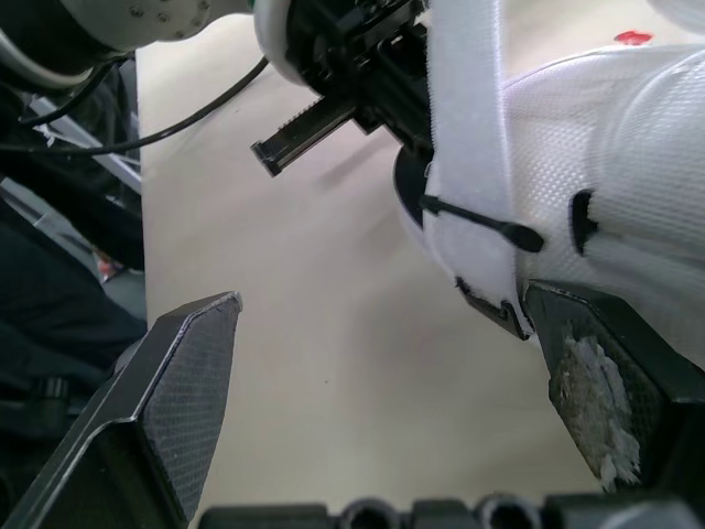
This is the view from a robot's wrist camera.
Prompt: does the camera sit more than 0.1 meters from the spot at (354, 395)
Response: yes

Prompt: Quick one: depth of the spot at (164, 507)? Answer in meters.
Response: I'd say 0.06 meters.

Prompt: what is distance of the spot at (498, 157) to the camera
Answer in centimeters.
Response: About 9 centimeters from the camera.

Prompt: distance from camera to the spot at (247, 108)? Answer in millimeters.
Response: It's about 252 millimeters away.

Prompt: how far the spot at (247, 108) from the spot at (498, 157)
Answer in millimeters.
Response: Roughly 203 millimeters.

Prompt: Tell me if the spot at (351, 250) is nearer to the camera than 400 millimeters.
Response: yes

